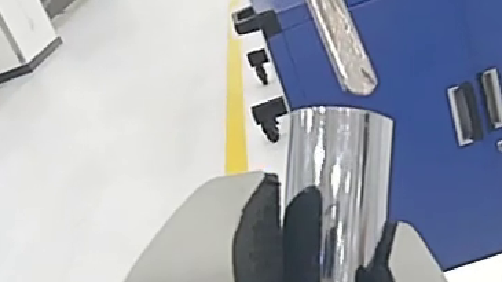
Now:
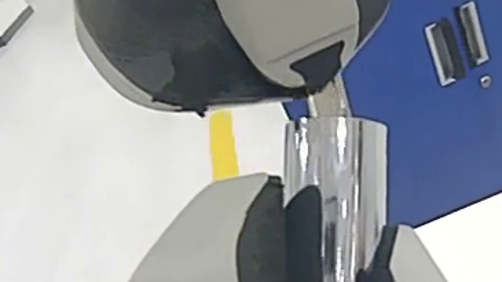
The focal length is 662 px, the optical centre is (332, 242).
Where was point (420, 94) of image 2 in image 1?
[438, 150]
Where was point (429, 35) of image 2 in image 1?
[451, 96]
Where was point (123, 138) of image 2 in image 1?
[138, 171]
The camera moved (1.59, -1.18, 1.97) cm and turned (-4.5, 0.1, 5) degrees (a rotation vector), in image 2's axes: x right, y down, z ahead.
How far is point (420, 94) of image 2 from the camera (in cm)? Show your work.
Same point in image 1: (438, 150)
Lens distortion: small
Without the rotation = (438, 150) rotated by (4.5, -0.1, -5) degrees = (428, 87)
Shift in x = 428 - 420 = 8 px, too small to triangulate
Depth ≈ 116.4 cm
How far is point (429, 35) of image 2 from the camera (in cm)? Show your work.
Same point in image 1: (451, 96)
Lens distortion: small
Without the rotation = (451, 96) rotated by (4.5, -0.1, -5) degrees = (437, 30)
Shift in x = 437 - 429 = 8 px, too small to triangulate
Depth ≈ 110.7 cm
